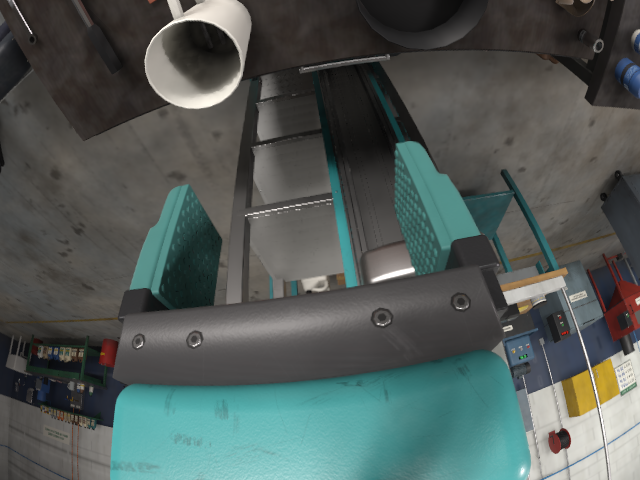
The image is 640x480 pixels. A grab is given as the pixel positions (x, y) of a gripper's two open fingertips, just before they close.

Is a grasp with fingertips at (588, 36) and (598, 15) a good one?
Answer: No

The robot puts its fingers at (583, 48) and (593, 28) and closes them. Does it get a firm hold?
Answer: Yes

